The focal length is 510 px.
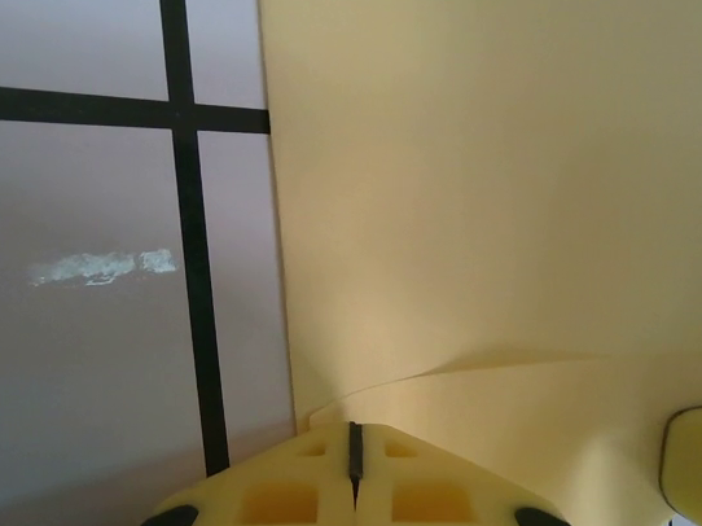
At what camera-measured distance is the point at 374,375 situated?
0.10 metres

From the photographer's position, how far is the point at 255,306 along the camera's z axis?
0.08 metres

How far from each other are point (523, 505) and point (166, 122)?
71 millimetres

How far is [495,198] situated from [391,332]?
0.151 ft

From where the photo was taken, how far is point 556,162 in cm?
14.3

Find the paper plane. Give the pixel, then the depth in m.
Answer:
[507, 183], 0.130 m

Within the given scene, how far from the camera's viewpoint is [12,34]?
6.1 centimetres

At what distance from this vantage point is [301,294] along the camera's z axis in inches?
3.55

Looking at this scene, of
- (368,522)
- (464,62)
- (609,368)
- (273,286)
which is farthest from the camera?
(609,368)

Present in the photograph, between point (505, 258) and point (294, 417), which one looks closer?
point (294, 417)

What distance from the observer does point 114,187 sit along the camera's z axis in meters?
0.07

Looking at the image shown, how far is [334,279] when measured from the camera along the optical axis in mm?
95

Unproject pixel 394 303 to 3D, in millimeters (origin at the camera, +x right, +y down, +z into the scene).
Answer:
(9, 8, 105)

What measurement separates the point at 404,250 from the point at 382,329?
0.67 inches

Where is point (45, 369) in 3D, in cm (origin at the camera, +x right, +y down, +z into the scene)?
(-3.9, 1.4, 6.5)

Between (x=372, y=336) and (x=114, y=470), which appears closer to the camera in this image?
(x=114, y=470)

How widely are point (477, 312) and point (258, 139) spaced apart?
6.8 cm

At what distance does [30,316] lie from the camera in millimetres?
63
